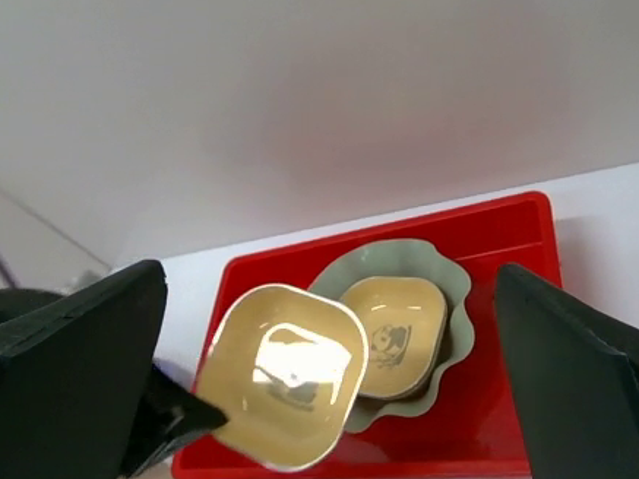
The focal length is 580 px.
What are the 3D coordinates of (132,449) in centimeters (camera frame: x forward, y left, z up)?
(44.5, 13.9, -15.6)

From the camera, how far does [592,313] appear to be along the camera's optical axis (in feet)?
0.342

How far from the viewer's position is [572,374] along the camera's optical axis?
0.317 ft

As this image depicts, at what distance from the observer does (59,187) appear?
2.937 feet

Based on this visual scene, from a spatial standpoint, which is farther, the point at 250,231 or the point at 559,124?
the point at 250,231

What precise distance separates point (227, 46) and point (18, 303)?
0.370 meters

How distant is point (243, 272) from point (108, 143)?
0.832 ft

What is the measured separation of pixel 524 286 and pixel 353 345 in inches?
15.20

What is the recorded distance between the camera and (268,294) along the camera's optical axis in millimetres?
535

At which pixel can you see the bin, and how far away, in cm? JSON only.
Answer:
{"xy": [512, 235], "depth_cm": 65.4}

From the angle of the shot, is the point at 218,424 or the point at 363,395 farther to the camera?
the point at 363,395

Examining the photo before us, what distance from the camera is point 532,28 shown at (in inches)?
20.91

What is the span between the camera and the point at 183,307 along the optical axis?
3.027ft

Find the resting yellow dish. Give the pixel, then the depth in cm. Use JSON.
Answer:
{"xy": [395, 330], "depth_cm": 67.0}

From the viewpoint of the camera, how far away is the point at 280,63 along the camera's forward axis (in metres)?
0.622

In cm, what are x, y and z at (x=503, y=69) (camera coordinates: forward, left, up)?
(57.7, -19.2, 17.7)

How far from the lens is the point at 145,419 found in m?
0.440

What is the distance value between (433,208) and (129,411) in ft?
2.225

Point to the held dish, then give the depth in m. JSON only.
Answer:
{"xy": [278, 374], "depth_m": 0.526}

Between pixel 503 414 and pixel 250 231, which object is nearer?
pixel 503 414
